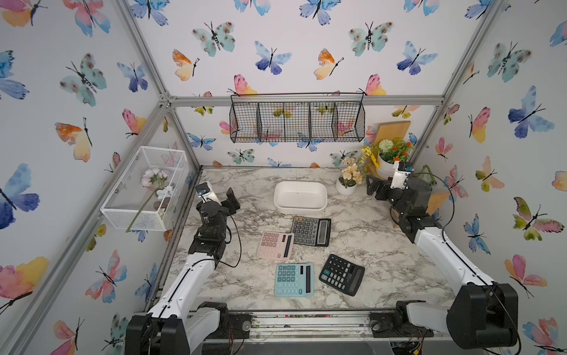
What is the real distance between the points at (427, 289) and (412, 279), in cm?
5.6
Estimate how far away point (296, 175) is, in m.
1.204
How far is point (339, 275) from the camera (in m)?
0.842
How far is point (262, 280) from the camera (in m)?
0.856
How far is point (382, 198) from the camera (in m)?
0.754
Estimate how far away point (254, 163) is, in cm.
124.8
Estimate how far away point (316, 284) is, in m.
0.845
